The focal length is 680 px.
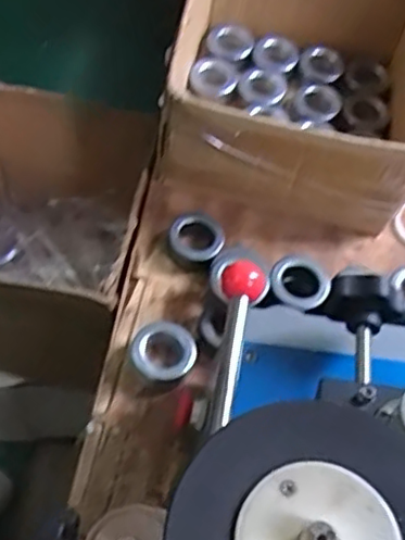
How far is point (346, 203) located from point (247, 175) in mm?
127

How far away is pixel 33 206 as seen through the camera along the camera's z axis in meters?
1.117

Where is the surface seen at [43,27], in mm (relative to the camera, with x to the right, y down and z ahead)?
(-519, -791, 2150)

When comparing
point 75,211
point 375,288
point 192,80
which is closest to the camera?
point 375,288

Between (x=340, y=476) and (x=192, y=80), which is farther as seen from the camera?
(x=192, y=80)

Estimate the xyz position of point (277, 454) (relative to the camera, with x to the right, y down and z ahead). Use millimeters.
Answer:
(35, 86, 326)

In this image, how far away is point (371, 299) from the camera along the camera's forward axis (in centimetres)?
53.9

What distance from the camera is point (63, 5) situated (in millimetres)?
2136

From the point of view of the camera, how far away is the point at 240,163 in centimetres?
80.2

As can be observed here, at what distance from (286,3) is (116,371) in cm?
56.4

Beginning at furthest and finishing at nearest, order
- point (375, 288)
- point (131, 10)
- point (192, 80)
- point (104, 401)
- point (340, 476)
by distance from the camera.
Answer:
point (131, 10)
point (192, 80)
point (104, 401)
point (375, 288)
point (340, 476)

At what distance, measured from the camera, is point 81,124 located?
96.0 centimetres

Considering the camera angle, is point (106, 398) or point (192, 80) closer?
point (106, 398)

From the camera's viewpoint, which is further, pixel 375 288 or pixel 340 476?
pixel 375 288

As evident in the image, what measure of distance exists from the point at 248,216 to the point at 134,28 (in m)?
1.390

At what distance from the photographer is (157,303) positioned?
817 mm

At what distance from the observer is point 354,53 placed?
974 millimetres

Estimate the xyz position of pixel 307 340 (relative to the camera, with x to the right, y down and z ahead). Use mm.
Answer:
(90, 60, 592)

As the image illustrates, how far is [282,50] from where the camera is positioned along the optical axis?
97.7 cm

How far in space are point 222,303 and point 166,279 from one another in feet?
0.314

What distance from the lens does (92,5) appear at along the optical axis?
212.7 centimetres

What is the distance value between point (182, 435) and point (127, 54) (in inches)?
64.44
